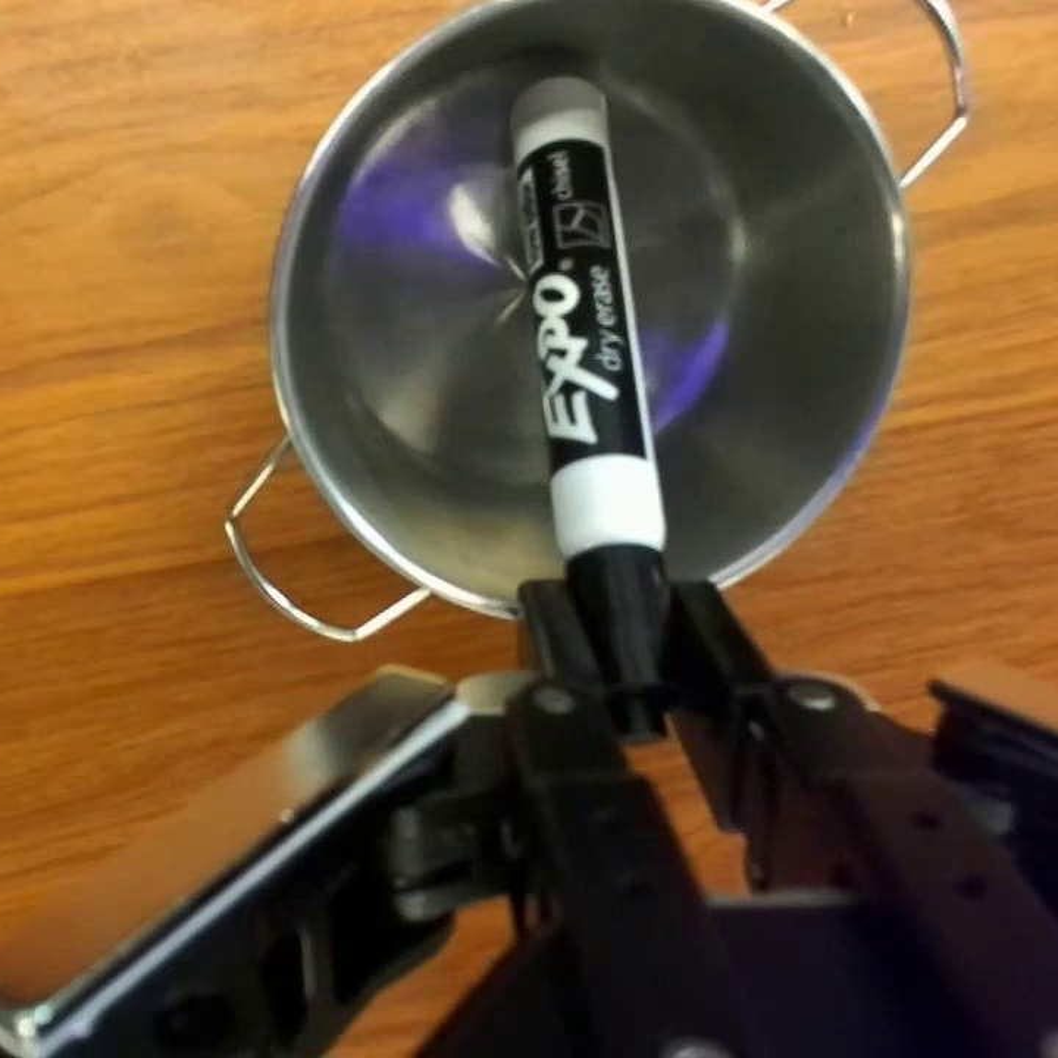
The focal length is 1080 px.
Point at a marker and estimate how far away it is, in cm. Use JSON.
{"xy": [606, 487], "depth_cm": 17.4}
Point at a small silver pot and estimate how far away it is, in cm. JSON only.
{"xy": [763, 185], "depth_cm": 19.6}
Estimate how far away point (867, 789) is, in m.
0.105
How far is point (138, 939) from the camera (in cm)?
8.9
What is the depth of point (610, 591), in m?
0.167
